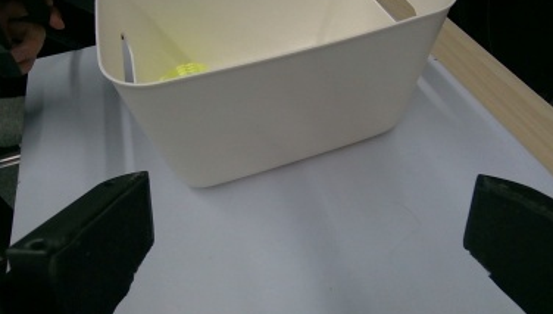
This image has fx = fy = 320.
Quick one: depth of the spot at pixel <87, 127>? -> 36.8 cm
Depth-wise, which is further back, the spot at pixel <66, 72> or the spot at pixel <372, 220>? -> the spot at pixel <66, 72>
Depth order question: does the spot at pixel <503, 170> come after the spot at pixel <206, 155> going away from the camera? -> yep
